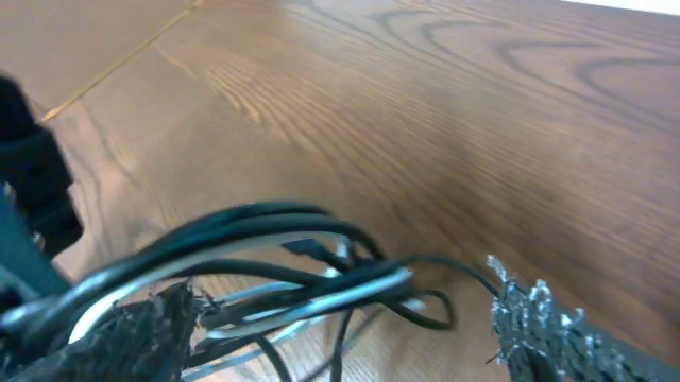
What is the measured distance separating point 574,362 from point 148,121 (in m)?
0.664

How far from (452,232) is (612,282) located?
0.117 meters

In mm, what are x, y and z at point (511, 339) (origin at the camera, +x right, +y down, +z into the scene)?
(48, 41, 93)

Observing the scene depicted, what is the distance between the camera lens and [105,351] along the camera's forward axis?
7.1cm

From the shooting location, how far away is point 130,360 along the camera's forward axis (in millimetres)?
79

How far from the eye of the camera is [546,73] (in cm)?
36.5

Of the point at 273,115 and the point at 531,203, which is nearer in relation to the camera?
the point at 531,203

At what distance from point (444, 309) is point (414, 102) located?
240 mm

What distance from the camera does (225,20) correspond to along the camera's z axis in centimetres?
71.8

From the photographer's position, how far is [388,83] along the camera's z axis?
0.441 meters

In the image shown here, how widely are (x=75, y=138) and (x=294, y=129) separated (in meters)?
0.488

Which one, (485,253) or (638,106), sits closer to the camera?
(485,253)

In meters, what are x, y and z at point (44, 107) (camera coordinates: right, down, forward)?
(-0.637, -0.177, 0.743)

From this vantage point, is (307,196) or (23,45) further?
(23,45)

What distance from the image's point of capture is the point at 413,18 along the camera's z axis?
50.0 centimetres

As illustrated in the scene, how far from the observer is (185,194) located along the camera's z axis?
0.455 m

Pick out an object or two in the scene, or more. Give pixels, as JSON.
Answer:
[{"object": "cables", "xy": [287, 229]}]

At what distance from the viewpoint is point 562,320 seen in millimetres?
75
